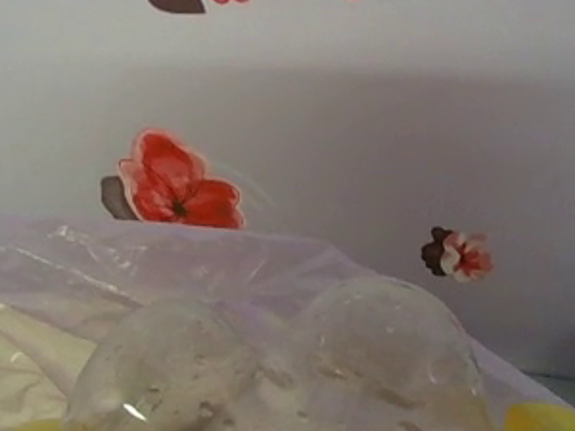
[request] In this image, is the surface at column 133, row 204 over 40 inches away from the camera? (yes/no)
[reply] no
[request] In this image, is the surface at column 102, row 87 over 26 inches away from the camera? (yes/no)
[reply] no
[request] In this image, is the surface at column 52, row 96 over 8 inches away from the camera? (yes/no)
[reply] yes
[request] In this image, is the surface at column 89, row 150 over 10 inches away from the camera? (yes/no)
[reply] yes
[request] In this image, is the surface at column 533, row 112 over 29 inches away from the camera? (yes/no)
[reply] no
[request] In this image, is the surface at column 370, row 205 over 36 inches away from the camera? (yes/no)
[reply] no
